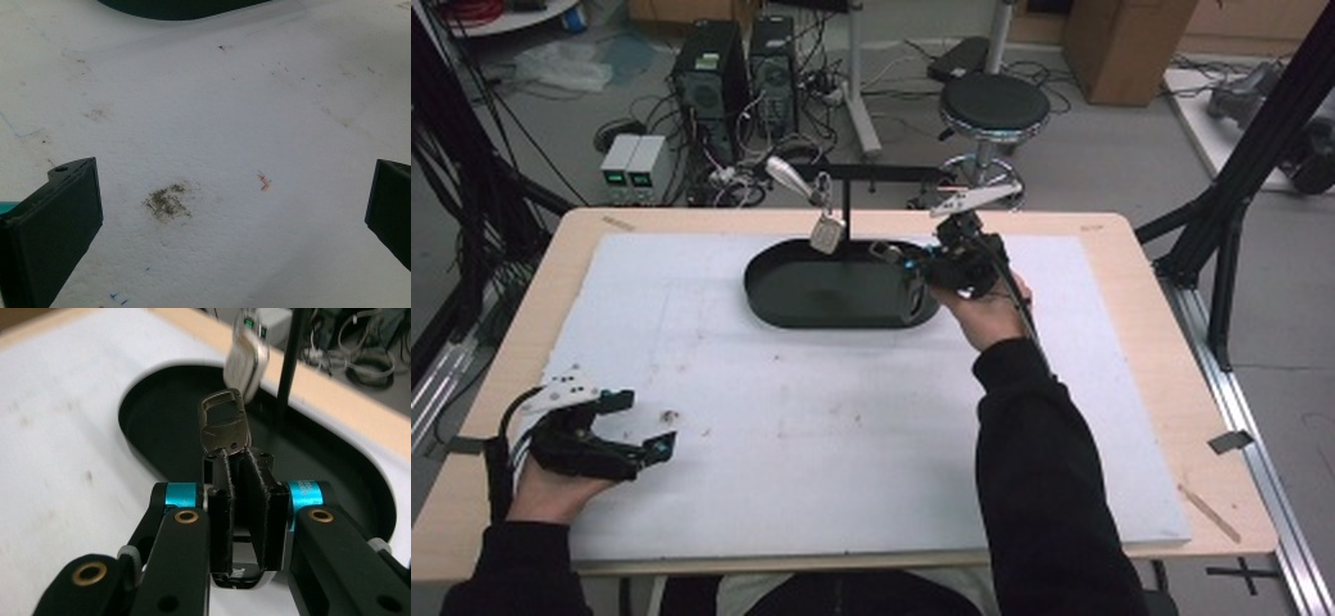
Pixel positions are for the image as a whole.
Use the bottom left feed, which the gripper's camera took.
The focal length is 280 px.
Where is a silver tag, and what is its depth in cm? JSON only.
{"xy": [245, 356], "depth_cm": 22.5}
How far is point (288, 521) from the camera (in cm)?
8.1
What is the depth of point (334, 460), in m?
0.284
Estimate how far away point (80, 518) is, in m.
0.260
